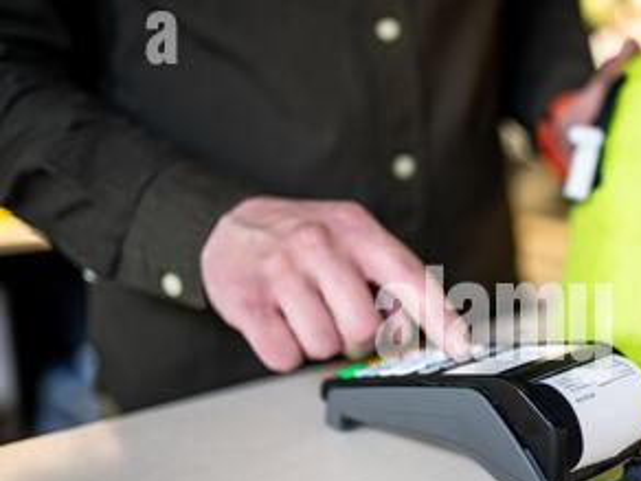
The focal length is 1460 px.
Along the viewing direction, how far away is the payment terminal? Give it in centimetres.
73.9

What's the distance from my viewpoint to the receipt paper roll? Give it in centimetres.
74.4

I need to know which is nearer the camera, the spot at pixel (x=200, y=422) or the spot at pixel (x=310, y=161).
spot at pixel (x=200, y=422)

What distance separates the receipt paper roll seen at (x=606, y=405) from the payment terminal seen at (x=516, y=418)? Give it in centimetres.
4.7

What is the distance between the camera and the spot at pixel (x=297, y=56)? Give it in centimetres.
102.4

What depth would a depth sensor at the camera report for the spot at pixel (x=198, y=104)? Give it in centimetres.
102.8

